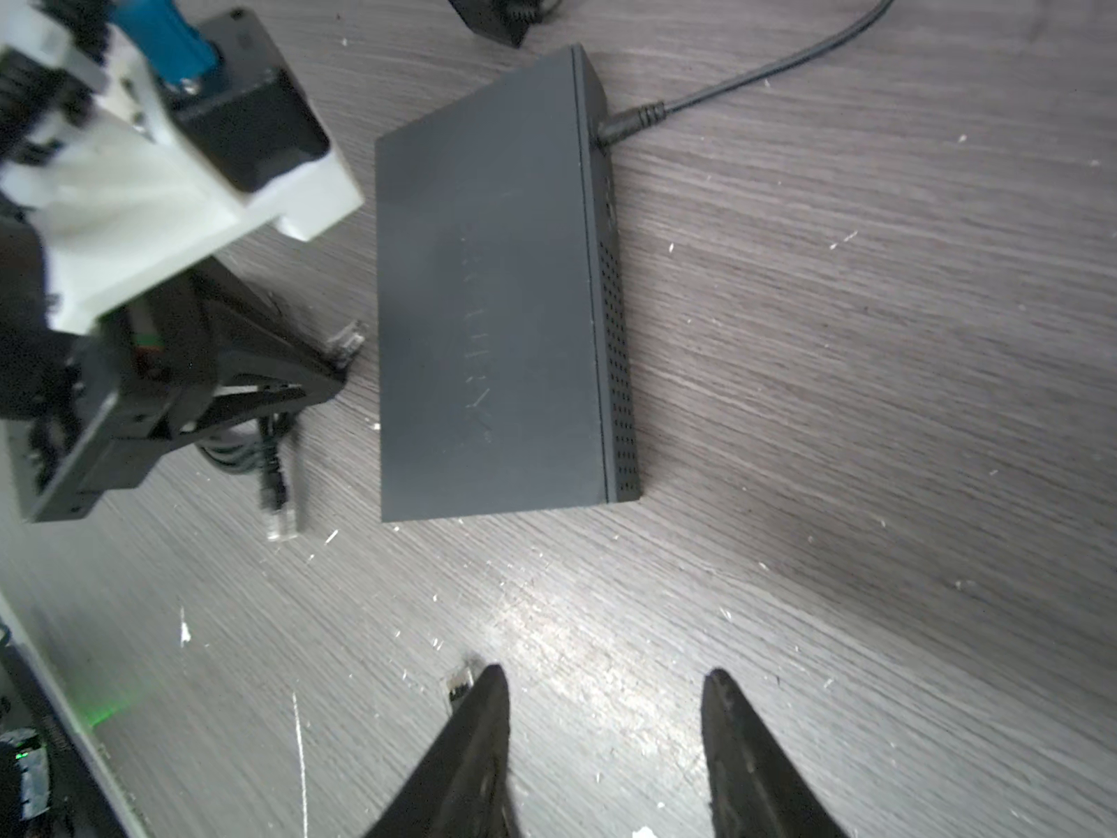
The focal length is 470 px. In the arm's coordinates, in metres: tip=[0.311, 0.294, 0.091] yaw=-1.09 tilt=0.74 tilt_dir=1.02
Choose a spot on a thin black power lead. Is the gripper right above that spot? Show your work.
Thin black power lead: at (650, 114)
Where the gripper would land: (693, 609)
Error right in the picture ≈ -0.007 m
Error up in the picture ≈ 0.168 m
Picture right, in the arm's axes = (cos(yaw), sin(yaw)) = (cos(-1.09), sin(-1.09)) = (0.462, -0.887)
Picture up, in the arm's axes = (-sin(yaw), cos(yaw)) = (0.887, 0.462)
Move = error right × picture right + error up × picture up = -0.007 × (0.462, -0.887) + 0.168 × (0.887, 0.462) = (0.146, 0.084) m
Target = tip + move = (0.311, 0.294) + (0.146, 0.084) = (0.457, 0.378) m
Length of the move = √(0.146² + 0.084²) = 0.168 m
Lined up (within 0.02 m)? 0.168 ≥ 0.02, so no
